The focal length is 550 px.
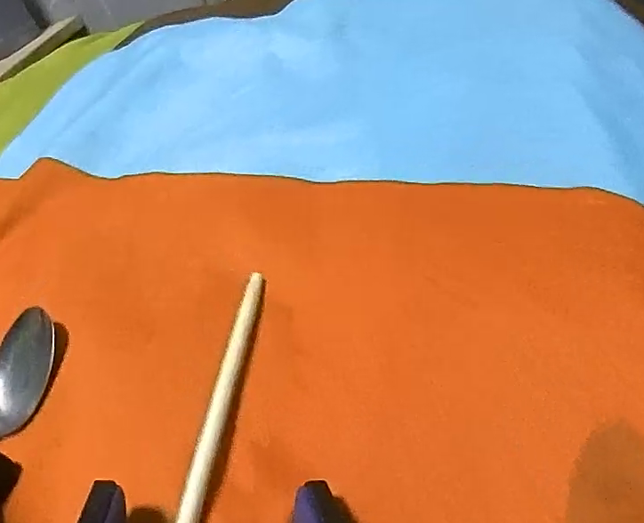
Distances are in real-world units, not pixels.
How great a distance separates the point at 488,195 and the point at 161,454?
0.405 ft

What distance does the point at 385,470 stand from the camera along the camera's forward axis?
0.12 m

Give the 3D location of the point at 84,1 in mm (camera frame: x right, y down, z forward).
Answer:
(-294, -366, 631)

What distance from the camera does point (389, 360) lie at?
137 millimetres

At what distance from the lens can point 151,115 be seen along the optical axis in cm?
25.7

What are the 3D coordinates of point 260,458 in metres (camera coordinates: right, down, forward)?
(-0.014, 0.047, 0.125)

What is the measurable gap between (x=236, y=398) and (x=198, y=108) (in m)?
0.16

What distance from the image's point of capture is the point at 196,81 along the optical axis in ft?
0.88

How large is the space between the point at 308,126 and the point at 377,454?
139mm

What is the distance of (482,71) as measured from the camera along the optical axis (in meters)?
0.21

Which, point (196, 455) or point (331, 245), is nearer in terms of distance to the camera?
point (196, 455)

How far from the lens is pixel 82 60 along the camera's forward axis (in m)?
0.38

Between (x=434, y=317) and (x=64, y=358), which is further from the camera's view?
(x=64, y=358)

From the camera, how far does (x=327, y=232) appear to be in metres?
0.17

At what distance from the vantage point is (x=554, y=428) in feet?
0.37

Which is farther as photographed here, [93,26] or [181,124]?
[93,26]

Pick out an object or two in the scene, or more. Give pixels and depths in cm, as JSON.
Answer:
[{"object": "spoon", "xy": [22, 374], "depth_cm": 15.5}, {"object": "dark stain", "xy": [614, 481], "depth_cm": 10.1}, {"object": "single wooden chopstick", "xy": [209, 454], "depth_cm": 12.5}]
